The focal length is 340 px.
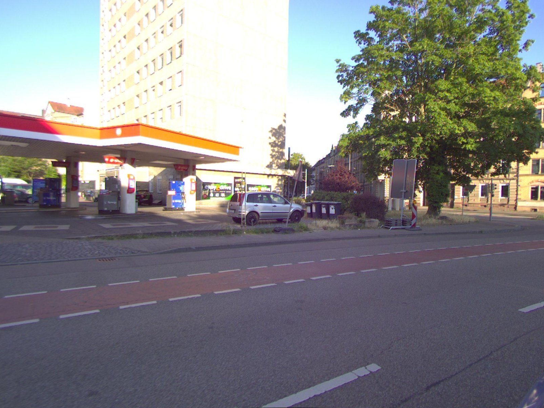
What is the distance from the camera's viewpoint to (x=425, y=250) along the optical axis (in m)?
10.3

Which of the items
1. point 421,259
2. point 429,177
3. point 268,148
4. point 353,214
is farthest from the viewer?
point 268,148

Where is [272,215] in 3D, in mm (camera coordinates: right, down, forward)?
(49, 539, 16206)

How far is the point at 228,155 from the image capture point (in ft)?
71.9

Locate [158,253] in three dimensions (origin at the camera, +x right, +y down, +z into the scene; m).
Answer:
(-3.26, 1.36, 9.95)

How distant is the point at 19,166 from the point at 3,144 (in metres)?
69.6

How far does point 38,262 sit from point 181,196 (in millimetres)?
14837

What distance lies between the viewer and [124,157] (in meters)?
19.4

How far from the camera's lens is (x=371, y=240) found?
41.5 feet

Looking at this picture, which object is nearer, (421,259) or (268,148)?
(421,259)

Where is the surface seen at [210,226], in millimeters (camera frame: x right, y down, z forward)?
(-2644, 949, 14757)

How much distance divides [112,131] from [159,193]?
18.9 metres

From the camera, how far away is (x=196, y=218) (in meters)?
18.7

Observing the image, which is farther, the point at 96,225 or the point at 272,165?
the point at 272,165

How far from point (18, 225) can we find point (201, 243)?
28.8 ft

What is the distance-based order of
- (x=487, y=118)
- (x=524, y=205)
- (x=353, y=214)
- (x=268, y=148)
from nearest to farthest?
(x=353, y=214) < (x=487, y=118) < (x=268, y=148) < (x=524, y=205)

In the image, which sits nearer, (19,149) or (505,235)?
(505,235)

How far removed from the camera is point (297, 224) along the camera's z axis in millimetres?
15360

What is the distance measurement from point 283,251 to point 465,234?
408 inches

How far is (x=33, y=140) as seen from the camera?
17.3 metres

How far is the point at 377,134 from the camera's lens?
24.6 meters

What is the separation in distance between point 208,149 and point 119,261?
12.5 m

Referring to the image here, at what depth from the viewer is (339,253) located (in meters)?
9.72
